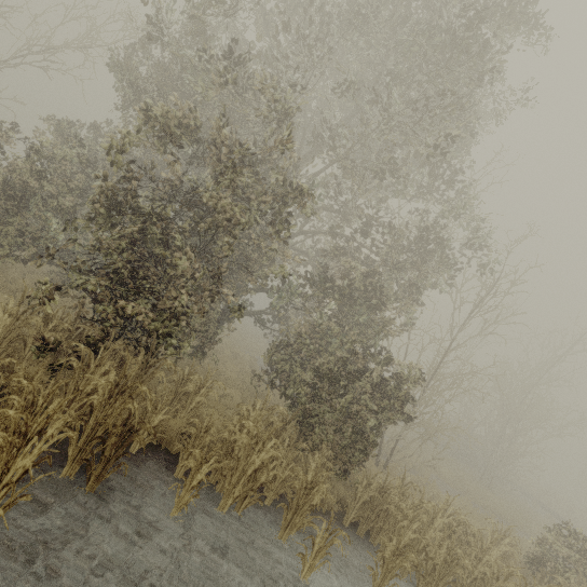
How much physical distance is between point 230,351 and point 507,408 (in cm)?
2229

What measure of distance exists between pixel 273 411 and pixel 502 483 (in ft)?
81.2

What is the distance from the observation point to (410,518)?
7.98 meters

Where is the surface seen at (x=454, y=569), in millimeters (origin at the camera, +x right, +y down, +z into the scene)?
(3343, 5743, 7708)

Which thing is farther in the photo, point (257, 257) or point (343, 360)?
point (257, 257)

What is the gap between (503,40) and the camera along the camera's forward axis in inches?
367

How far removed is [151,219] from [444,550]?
31.3ft

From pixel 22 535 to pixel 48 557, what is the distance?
1.37 feet

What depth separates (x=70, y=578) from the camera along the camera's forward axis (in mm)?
4039

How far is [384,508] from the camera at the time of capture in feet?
30.0

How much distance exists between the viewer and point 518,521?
69.1 feet

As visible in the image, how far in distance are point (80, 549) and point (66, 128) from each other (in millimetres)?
14079

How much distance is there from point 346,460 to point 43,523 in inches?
278

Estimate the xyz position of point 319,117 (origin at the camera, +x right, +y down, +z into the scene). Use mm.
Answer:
(1182, -8120, 15566)

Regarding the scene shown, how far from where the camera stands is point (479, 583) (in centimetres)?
807

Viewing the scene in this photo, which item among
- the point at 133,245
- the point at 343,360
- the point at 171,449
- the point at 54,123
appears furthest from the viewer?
the point at 54,123

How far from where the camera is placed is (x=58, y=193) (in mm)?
10086

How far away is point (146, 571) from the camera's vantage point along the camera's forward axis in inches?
186

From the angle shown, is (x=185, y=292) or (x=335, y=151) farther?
(x=335, y=151)

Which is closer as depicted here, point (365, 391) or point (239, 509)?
point (239, 509)

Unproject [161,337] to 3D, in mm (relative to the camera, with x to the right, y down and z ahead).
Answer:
(-2585, 840, 6630)

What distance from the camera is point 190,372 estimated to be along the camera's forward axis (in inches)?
341

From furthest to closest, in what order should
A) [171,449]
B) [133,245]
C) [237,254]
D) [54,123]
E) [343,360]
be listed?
[54,123], [237,254], [343,360], [171,449], [133,245]
